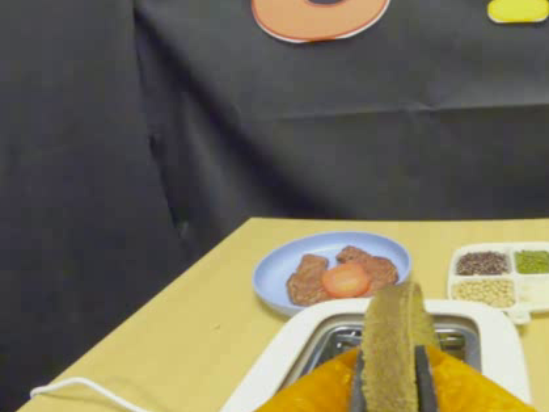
depth check: the tomato slice at (x=346, y=280) vs the white toaster at (x=497, y=335), which is farther
A: the tomato slice B: the white toaster
A
the blue plate at (x=294, y=260) or the spot at (x=305, y=391) nearer to camera
A: the spot at (x=305, y=391) B: the blue plate at (x=294, y=260)
A
Compute the norm of the vector from the blue plate at (x=294, y=260) to the spot at (x=497, y=155).
A: 9.7 cm B: 15.8 cm C: 25.7 cm D: 41.8 cm
D
Roughly how far is the tomato slice at (x=346, y=280) from the spot at (x=305, y=391) in the actual scene?
A: 38.9 cm B: 84.5 cm
A
